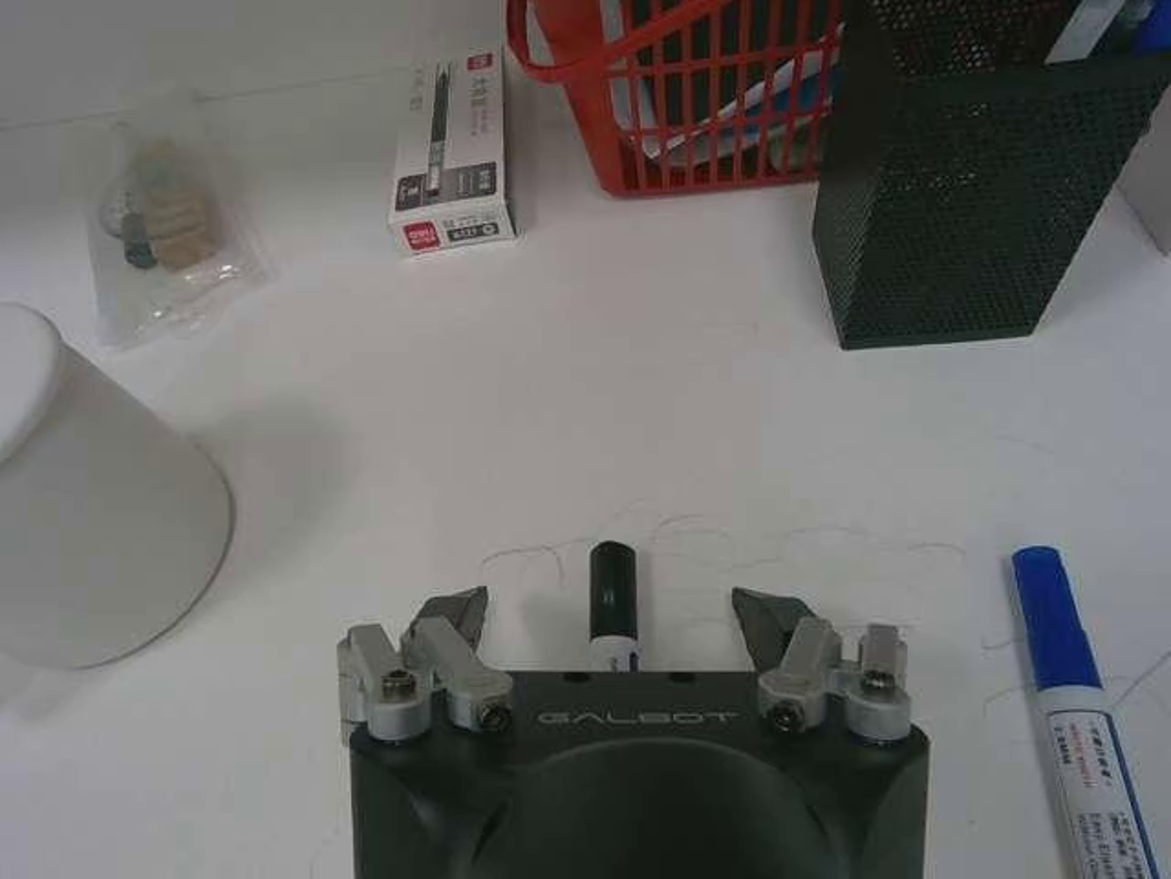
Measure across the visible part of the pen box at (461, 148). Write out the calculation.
Real size ≈ 5.6 cm
Opposite edges: (398, 153), (504, 145)
Size in pixels = √((504 - 398)² + (153 - 145)²) = 106 px
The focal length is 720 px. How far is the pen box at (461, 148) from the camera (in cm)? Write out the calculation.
Depth = focal length × real size / size in pixels = 720 × 5.6 / 106 = 38.0 cm
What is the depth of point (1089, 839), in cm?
17.4
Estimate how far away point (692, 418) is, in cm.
27.5
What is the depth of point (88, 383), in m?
0.217
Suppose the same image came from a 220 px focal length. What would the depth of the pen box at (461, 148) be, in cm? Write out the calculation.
Depth = focal length × real size / size in pixels = 220 × 5.6 / 106 = 11.6 cm
